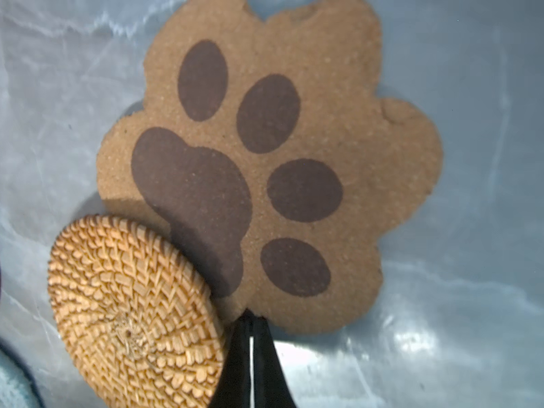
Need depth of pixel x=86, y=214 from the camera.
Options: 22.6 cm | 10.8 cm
10.8 cm
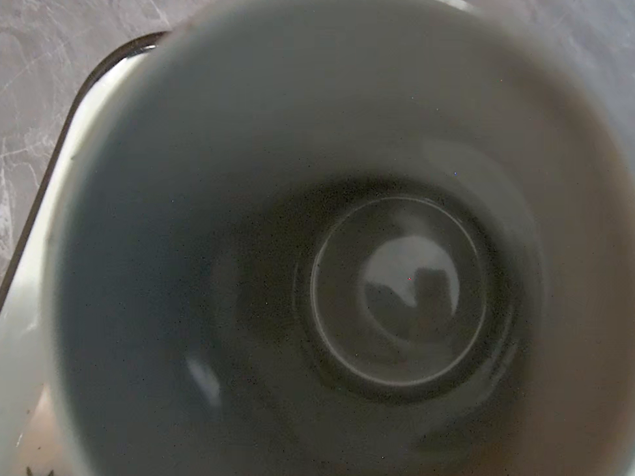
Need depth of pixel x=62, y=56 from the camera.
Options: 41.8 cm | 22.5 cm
22.5 cm
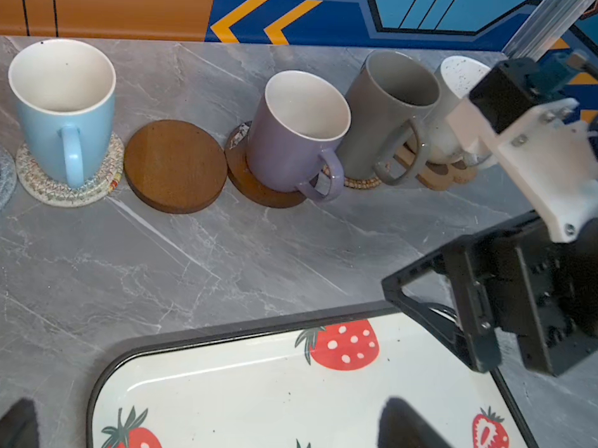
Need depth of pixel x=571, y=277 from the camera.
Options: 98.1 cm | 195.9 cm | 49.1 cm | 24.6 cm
24.6 cm
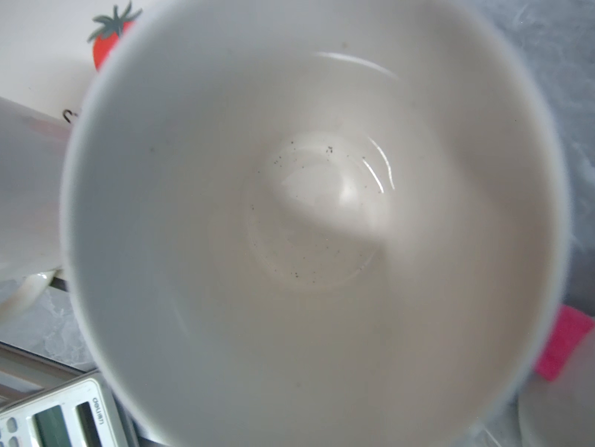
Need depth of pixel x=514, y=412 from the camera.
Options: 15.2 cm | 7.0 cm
15.2 cm
